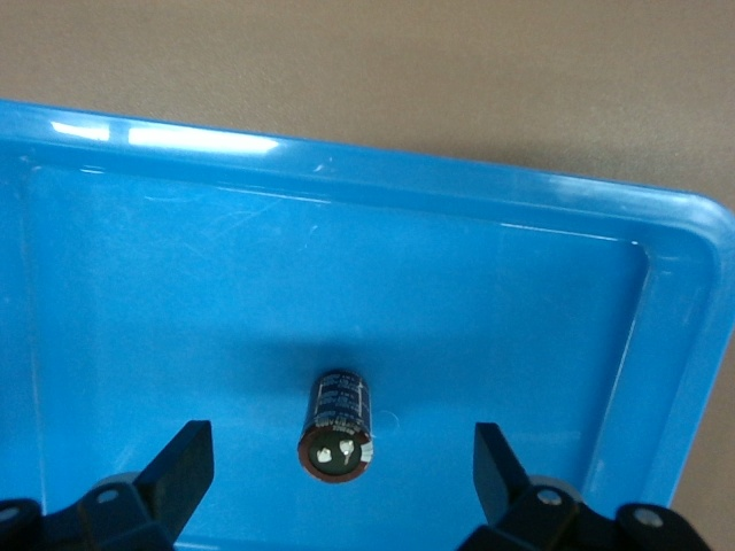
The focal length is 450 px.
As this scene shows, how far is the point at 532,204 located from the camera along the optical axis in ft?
0.564

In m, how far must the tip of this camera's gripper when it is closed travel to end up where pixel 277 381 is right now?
0.068

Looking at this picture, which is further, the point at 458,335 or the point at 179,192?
the point at 458,335

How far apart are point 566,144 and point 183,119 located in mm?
168

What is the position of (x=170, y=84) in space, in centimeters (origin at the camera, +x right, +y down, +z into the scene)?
(-8.4, -8.3, 18.6)

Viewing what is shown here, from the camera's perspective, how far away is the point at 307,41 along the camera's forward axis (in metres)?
0.184

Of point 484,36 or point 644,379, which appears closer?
point 484,36

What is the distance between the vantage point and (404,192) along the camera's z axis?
0.172 metres

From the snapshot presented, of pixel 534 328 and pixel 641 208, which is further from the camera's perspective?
pixel 534 328

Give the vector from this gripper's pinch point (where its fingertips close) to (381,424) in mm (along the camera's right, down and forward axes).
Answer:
(16, 12, 64)

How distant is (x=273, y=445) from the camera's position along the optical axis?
0.754 ft

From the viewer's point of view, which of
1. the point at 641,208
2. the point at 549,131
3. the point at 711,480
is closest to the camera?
the point at 641,208

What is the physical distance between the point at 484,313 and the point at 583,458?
0.334ft

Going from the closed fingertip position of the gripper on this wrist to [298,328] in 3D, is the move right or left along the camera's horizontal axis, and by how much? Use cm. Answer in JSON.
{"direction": "left", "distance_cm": 2.5}

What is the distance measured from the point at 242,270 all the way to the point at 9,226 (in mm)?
100

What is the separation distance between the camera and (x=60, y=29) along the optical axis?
0.589 ft

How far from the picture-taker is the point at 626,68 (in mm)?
190

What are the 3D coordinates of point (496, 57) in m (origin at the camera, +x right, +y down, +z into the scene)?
(0.053, -0.094, 0.187)

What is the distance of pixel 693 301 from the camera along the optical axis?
192 millimetres

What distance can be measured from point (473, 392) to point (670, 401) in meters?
0.088

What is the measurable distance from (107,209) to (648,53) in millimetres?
245

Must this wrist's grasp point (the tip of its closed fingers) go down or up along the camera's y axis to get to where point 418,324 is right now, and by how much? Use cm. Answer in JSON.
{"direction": "up", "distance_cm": 4.1}

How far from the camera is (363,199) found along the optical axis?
0.639 ft

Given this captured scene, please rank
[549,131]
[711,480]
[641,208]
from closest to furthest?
[641,208] < [549,131] < [711,480]

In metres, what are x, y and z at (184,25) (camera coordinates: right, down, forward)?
(-0.077, -0.104, 0.181)

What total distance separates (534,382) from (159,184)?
0.662 ft

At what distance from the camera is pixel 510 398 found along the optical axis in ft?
0.744
